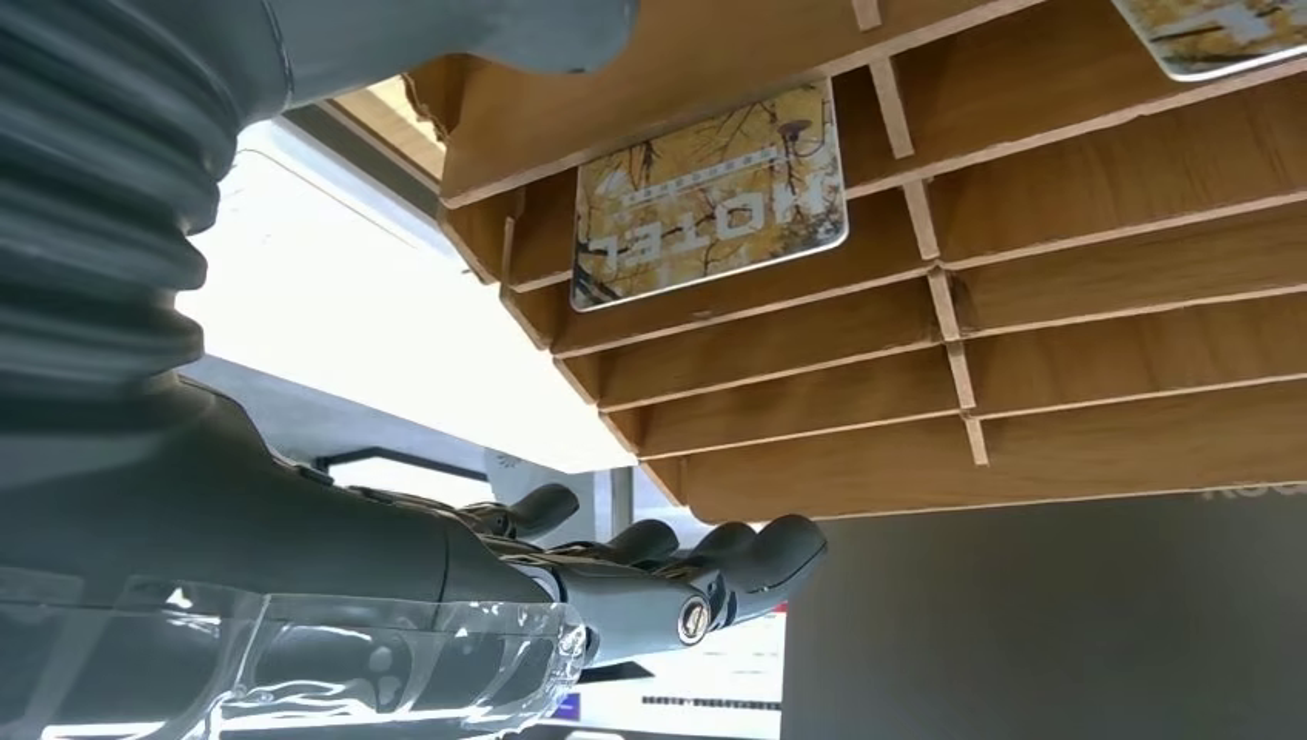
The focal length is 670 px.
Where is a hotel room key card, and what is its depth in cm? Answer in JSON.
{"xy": [711, 191], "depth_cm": 12.0}
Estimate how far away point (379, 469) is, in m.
3.55
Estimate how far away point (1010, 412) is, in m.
0.17
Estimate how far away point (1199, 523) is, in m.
0.23
